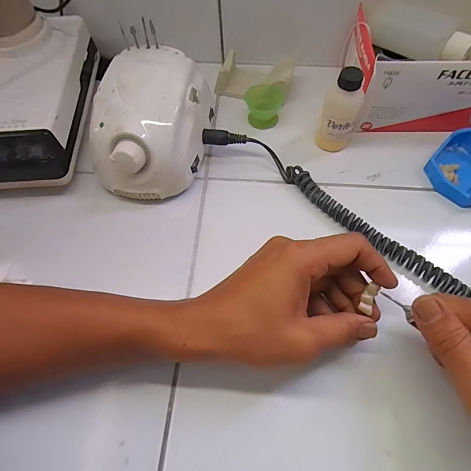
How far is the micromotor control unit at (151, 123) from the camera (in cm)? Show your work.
Edge pixels: (153, 45), (153, 199)
True size ≈ 15.8 cm
Size in the image = 199 − 45 = 154 px
Focal length ≈ 330 px
Depth = focal length × true size / size in the image = 330 × 15.8 / 154 = 33.9 cm
